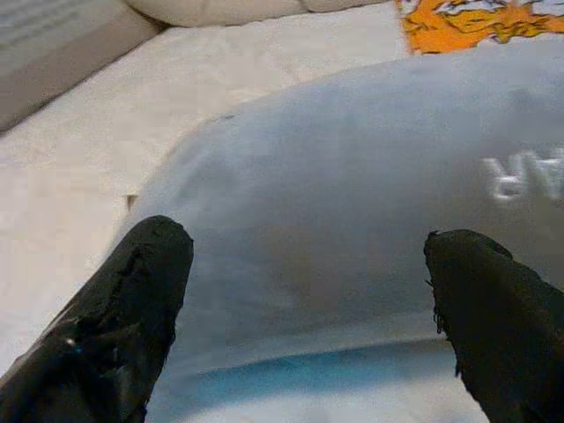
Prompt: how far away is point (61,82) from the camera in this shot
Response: It's roughly 0.733m from the lens.

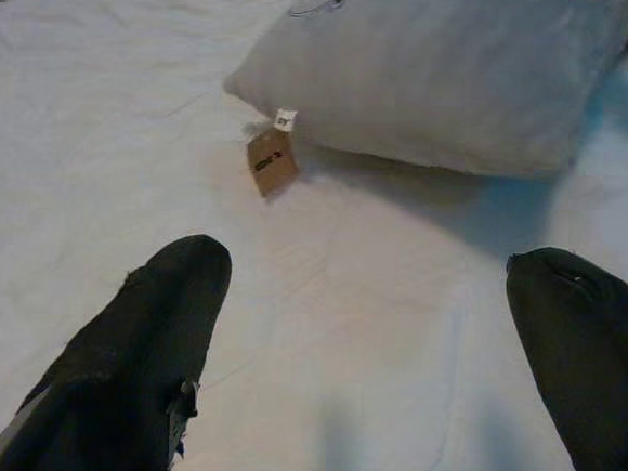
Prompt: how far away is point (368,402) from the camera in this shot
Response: It's roughly 0.239m from the lens.

